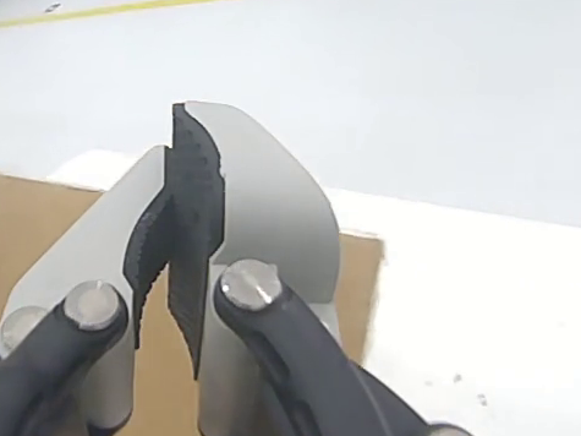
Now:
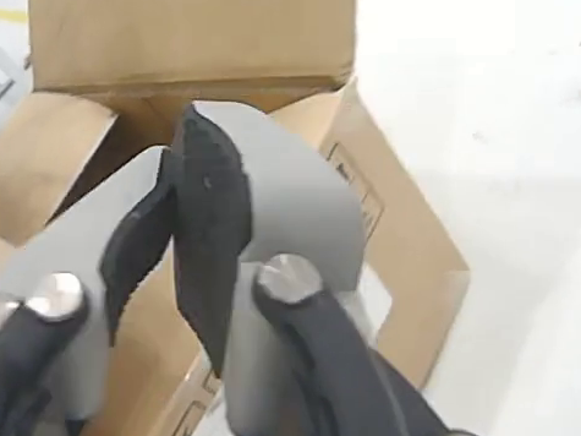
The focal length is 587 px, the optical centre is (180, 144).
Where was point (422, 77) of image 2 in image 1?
hidden
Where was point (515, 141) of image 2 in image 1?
out of view
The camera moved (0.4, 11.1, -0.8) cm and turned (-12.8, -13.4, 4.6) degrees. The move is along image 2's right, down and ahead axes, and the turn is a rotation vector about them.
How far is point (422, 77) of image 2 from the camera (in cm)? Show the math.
Match in image 1: hidden, so can't triangulate
Depth ≈ 42.6 cm
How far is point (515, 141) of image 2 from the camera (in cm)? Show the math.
Match in image 1: out of view, so can't triangulate
Depth ≈ 34.7 cm
